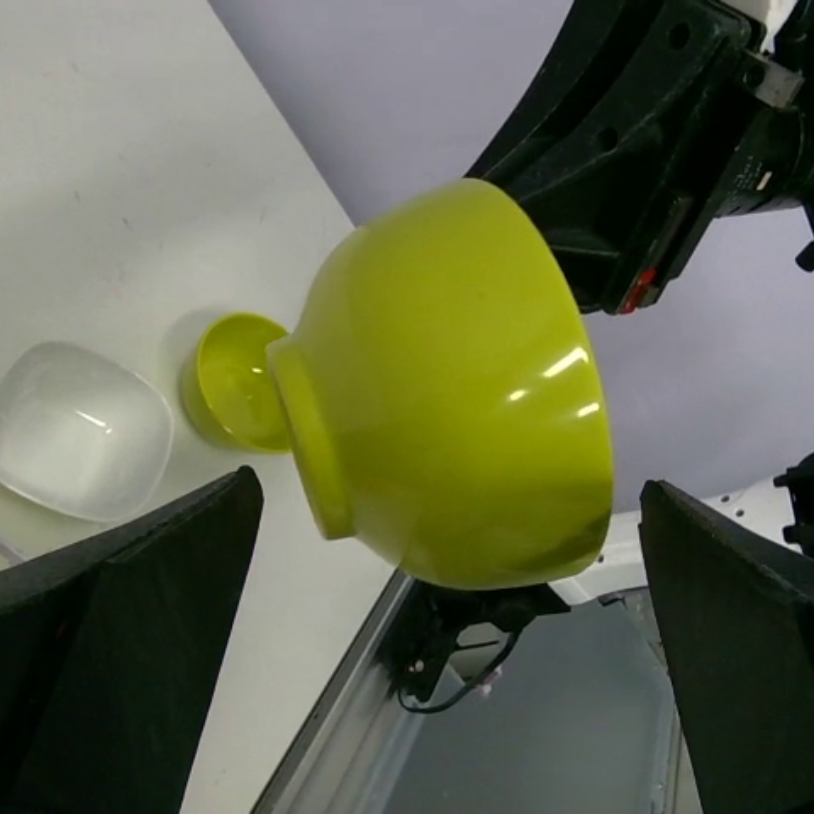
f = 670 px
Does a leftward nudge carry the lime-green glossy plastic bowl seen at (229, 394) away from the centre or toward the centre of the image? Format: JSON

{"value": "away from the centre"}

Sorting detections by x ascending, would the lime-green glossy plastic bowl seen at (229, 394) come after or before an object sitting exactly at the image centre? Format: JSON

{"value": "before"}

